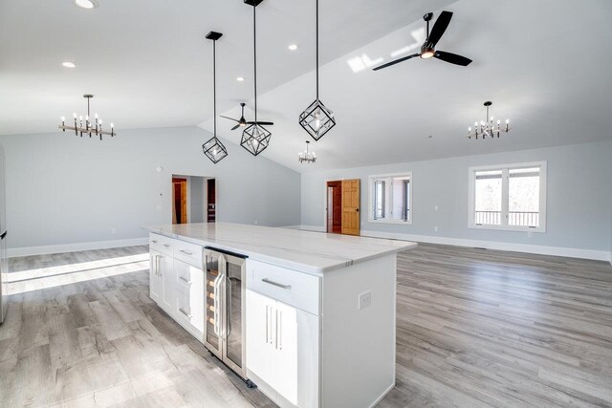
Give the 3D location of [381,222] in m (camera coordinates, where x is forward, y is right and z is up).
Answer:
(9.40, 2.35, -0.57)

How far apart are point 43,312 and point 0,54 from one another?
2650 millimetres

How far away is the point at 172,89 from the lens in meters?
4.69

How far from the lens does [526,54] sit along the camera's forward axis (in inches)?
156

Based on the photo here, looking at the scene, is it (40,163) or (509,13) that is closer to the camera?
(509,13)

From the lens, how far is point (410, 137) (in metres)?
7.02

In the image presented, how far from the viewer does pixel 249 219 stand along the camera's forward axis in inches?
401

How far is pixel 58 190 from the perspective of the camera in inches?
261

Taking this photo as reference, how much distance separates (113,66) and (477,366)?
4.67 metres

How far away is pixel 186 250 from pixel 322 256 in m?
1.50

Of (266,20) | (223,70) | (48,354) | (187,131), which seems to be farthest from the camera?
(187,131)

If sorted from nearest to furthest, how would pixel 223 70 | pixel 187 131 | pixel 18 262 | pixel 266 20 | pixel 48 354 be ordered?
pixel 48 354, pixel 266 20, pixel 223 70, pixel 18 262, pixel 187 131

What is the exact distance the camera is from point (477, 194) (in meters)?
7.58

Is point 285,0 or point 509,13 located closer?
point 285,0

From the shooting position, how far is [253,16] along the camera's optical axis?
9.37 ft

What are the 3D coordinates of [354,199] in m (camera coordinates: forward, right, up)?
(9.98, 1.61, 0.16)

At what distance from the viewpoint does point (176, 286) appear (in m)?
2.83

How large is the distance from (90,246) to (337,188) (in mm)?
8645

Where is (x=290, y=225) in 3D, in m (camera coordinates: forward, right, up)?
(11.40, -0.60, -0.80)

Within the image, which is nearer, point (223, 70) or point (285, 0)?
point (285, 0)

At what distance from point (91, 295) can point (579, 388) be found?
4.90m

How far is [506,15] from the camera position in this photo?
3441 millimetres

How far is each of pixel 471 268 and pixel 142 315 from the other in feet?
16.6
